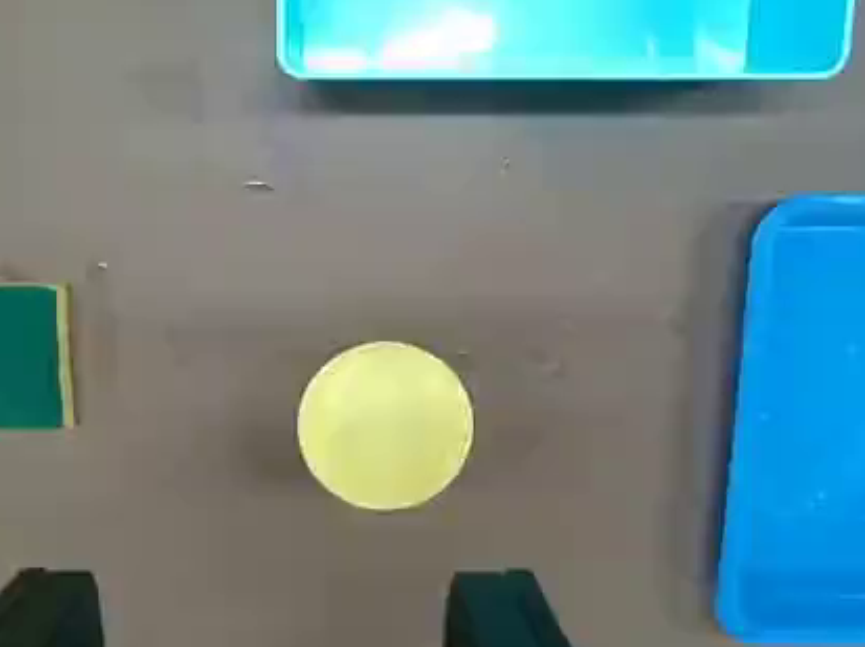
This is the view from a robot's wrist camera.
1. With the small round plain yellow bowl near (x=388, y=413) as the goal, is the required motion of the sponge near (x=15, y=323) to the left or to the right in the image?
right
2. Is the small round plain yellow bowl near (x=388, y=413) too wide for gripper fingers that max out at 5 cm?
yes
